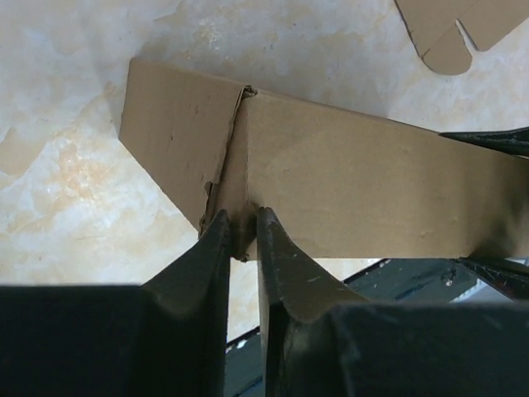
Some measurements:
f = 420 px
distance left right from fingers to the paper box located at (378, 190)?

right by 5.8 cm

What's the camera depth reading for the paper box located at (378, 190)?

18.4 cm

